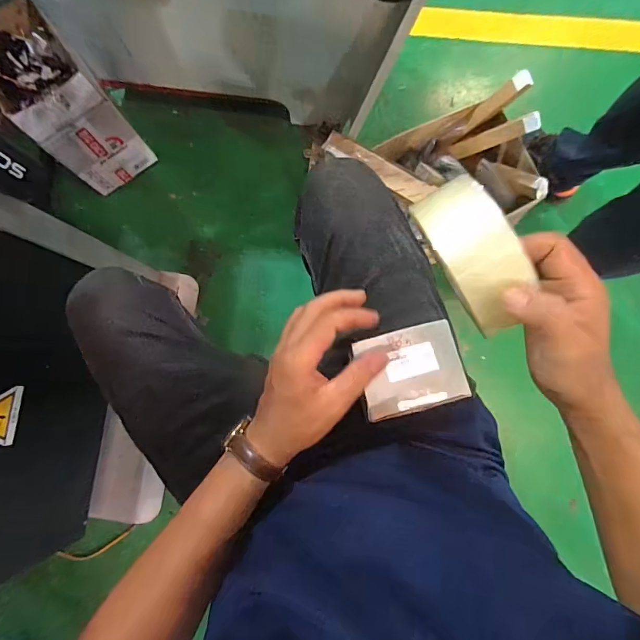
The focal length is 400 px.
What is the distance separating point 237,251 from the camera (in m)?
1.21

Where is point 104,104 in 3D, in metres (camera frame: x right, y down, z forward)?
(-0.557, -0.558, 1.042)

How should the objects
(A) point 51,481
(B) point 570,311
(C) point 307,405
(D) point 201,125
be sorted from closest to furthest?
(B) point 570,311 → (C) point 307,405 → (A) point 51,481 → (D) point 201,125

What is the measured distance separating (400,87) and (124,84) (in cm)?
85.4

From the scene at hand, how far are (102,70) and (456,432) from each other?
1335 millimetres

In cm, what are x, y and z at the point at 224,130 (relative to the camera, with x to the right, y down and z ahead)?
(-30.7, -60.8, 128.8)

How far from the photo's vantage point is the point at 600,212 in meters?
0.80

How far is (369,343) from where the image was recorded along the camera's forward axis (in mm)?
419

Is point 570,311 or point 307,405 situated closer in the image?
point 570,311

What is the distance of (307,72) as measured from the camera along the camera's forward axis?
1140mm

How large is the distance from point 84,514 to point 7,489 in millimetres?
201

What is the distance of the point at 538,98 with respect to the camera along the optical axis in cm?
131.2

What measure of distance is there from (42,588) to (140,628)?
142.8cm

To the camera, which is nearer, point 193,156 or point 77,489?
point 77,489

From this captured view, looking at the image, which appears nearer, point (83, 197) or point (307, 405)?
point (307, 405)

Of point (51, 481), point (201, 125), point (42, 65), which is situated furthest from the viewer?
point (201, 125)

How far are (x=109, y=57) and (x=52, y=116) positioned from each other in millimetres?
286

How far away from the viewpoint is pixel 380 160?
1.07 meters

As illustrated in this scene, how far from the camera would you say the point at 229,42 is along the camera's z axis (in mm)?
1105

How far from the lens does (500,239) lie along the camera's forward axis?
270mm

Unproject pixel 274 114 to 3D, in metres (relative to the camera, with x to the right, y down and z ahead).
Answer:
(-0.148, -0.669, 1.310)

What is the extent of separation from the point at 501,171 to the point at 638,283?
25.23 inches

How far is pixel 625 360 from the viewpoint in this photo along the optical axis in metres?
1.35
